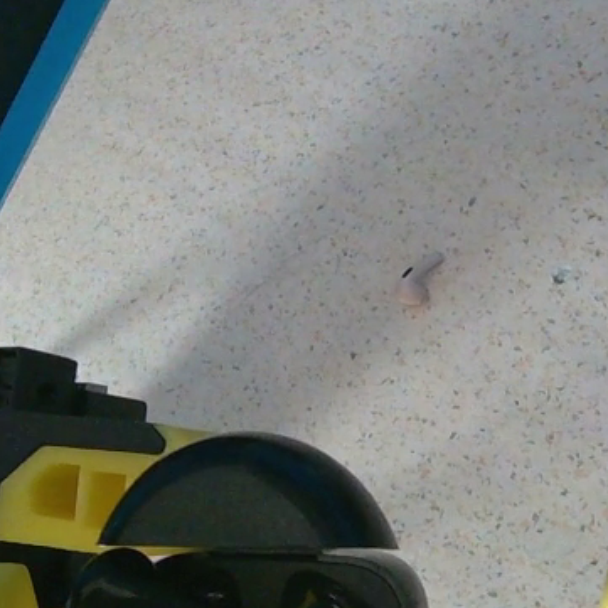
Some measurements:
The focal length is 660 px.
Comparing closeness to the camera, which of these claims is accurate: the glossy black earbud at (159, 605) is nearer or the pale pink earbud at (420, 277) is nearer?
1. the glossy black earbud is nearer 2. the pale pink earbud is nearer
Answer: 1
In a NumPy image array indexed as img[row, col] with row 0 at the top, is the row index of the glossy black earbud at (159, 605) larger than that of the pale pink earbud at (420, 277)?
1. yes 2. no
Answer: 1
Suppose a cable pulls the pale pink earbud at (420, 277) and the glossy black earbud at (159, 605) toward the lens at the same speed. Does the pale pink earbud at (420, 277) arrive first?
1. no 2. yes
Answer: 1
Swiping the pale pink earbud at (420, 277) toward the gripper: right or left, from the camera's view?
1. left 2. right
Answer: 1
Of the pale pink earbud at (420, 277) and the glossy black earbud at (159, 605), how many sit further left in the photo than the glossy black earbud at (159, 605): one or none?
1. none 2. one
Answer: 1
